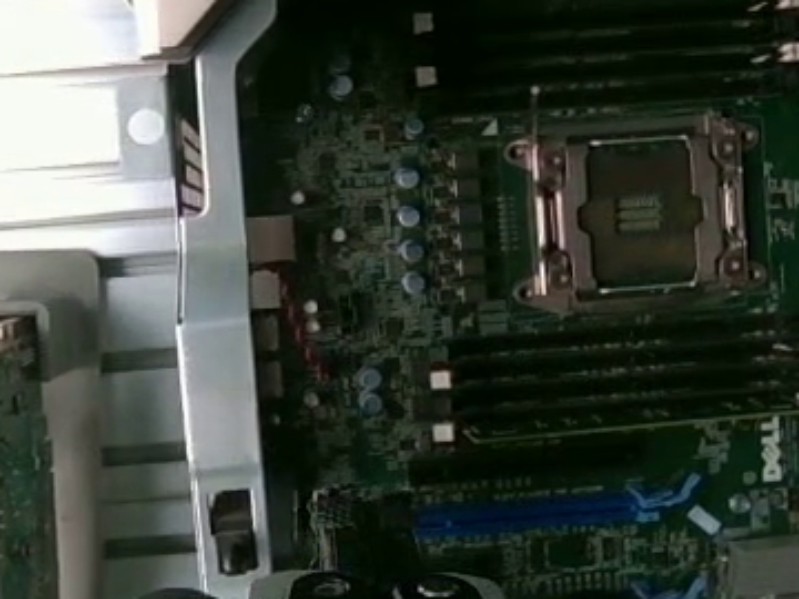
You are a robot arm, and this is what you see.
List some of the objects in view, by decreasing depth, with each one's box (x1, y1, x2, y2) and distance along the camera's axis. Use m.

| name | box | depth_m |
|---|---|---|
| blue plastic part | [413, 493, 659, 541] | 0.350 |
| silver square processor | [506, 113, 766, 313] | 0.345 |
| blue plastic part | [628, 473, 701, 510] | 0.338 |

